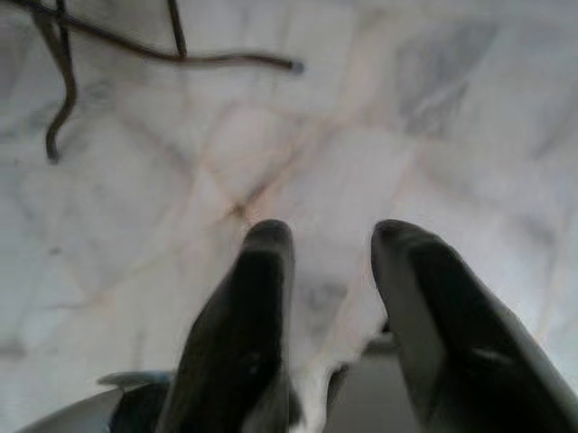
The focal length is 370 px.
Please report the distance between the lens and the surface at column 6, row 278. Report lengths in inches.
34.3 in
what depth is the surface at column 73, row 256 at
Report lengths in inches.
32.7 in
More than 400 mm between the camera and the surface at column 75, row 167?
Yes
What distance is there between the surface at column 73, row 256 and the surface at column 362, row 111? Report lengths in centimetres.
71.2 cm
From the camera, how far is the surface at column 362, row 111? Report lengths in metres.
0.701 m
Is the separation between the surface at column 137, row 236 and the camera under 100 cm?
Yes
